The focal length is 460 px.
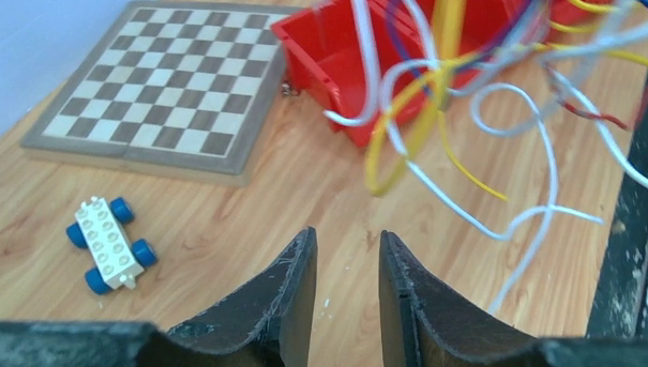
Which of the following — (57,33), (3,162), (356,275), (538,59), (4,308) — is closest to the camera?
(356,275)

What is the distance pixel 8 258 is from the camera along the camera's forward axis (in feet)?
1.647

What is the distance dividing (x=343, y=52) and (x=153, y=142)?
26.2cm

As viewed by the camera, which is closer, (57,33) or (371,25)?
(371,25)

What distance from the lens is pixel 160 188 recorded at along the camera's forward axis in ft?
1.730

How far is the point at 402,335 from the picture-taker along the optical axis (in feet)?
0.274

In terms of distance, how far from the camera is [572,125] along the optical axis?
496 millimetres

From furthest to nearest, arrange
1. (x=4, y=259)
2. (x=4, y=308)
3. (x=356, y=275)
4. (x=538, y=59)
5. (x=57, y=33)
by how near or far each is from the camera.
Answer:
1. (x=57, y=33)
2. (x=538, y=59)
3. (x=4, y=259)
4. (x=4, y=308)
5. (x=356, y=275)

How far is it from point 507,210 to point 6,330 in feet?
1.512

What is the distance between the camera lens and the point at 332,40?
59.0 cm

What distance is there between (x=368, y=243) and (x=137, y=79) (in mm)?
373

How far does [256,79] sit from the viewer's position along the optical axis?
1.878 feet

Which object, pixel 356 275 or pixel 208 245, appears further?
pixel 208 245

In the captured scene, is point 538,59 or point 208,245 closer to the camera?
point 208,245

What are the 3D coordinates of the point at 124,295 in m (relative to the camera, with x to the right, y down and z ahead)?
(-0.191, 0.108, 0.456)

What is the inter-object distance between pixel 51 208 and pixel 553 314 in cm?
52.9

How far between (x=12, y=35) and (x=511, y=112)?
610 mm

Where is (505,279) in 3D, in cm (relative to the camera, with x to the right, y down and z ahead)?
(16.4, 8.7, 40.8)

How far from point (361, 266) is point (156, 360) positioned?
0.411 m

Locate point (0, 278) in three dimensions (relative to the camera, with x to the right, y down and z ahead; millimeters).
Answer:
(-329, 97, 488)

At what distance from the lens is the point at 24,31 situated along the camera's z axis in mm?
599

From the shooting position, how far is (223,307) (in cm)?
8.7

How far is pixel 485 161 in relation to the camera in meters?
0.486
